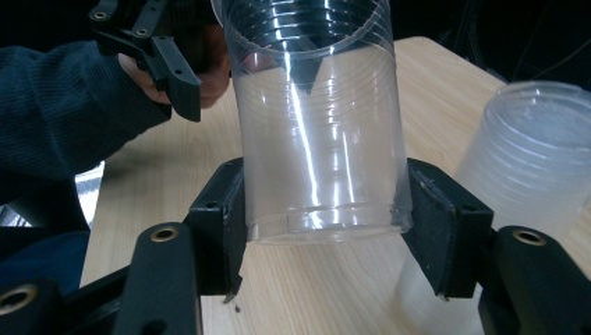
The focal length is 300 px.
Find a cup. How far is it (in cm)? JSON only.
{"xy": [311, 46], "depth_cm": 7.8}
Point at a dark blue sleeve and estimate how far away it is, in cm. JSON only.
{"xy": [77, 108], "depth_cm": 26.8}
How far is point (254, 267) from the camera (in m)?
0.282
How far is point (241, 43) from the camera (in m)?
0.084
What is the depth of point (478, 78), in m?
0.484
